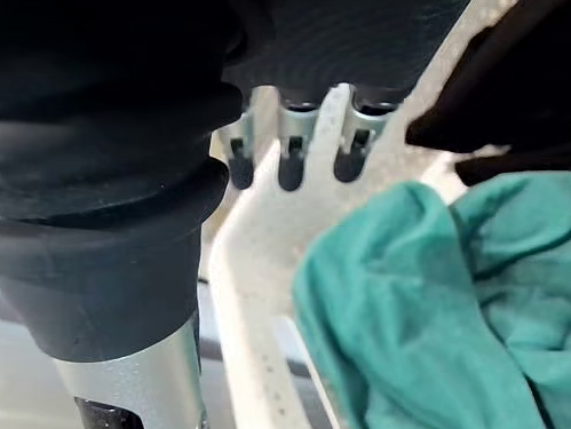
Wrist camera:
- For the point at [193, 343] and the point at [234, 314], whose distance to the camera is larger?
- the point at [234, 314]
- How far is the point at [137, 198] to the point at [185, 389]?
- 2.0 inches
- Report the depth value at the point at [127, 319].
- 2.5 inches
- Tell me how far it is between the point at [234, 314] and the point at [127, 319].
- 7.0 inches
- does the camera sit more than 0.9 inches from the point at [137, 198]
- yes
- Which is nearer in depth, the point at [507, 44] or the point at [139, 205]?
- the point at [139, 205]
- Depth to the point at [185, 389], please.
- 3.2 inches
